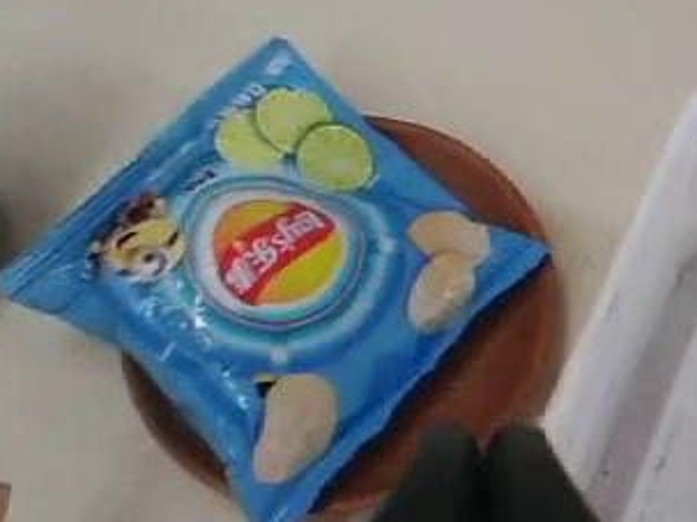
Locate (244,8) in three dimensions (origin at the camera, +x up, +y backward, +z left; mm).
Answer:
(107, -484, 44)

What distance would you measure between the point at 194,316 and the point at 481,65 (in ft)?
0.54

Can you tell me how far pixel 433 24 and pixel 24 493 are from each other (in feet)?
0.78

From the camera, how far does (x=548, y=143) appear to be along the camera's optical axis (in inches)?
16.91

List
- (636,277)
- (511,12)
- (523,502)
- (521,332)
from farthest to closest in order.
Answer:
(511,12) > (521,332) > (636,277) > (523,502)

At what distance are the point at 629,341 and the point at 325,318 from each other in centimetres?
9.8

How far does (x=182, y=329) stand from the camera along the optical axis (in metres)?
0.36

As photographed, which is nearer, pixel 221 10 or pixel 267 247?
pixel 267 247

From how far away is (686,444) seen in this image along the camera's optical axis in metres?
0.37

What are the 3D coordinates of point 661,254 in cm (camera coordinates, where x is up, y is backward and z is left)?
(0.2, -35.0, -9.8)

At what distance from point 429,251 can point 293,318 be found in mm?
50

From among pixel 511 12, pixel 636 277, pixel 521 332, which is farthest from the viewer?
pixel 511 12

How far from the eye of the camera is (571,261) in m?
0.41

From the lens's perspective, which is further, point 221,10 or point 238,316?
point 221,10

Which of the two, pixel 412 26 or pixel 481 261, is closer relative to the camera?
pixel 481 261

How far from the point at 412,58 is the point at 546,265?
0.12 m

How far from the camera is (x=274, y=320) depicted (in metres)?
0.36

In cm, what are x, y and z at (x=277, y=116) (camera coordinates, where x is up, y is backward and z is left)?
(5.1, -40.4, 2.5)

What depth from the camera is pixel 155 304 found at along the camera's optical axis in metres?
0.37

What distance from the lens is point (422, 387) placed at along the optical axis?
1.258 feet

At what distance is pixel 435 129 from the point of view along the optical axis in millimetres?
441

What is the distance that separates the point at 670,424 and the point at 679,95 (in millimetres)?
133

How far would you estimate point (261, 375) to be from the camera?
1.180ft
